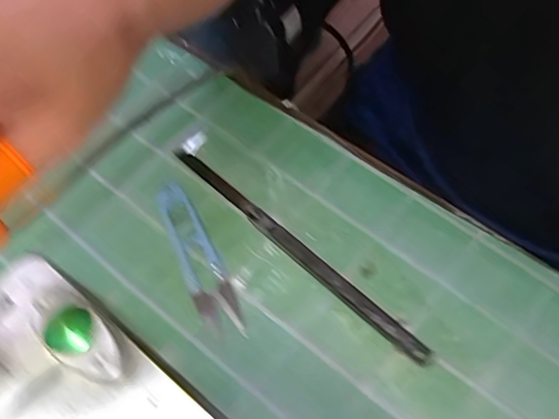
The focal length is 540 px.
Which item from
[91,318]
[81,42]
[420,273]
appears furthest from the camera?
[420,273]

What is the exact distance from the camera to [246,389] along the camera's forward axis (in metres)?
0.296

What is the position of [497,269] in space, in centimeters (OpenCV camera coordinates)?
(13.0, 3.6, 32.2)

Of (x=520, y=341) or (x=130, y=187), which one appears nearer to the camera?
(x=520, y=341)

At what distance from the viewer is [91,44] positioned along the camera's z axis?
0.228 meters

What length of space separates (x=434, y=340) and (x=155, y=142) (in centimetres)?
21.4

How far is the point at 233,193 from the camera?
13.52 inches

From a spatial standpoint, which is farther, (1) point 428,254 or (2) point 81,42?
(1) point 428,254

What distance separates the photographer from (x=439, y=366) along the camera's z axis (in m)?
0.295

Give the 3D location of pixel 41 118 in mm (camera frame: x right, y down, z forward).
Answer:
(-95, -36, 214)

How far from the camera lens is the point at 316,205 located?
343 millimetres

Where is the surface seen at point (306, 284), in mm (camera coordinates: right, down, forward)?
(16, 45, 319)

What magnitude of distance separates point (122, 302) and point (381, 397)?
0.515 feet

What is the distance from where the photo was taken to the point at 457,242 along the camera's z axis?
0.333m

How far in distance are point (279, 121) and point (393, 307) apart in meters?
0.145

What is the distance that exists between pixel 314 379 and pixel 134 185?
165 millimetres

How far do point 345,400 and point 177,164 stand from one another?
0.179m

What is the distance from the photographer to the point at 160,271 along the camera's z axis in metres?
0.326

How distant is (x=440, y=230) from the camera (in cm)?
33.7

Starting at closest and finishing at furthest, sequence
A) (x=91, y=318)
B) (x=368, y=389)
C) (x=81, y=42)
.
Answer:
(x=81, y=42), (x=91, y=318), (x=368, y=389)

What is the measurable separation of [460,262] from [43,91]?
0.246 meters

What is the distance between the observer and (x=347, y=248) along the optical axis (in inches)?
12.94

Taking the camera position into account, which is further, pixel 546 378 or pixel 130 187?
pixel 130 187
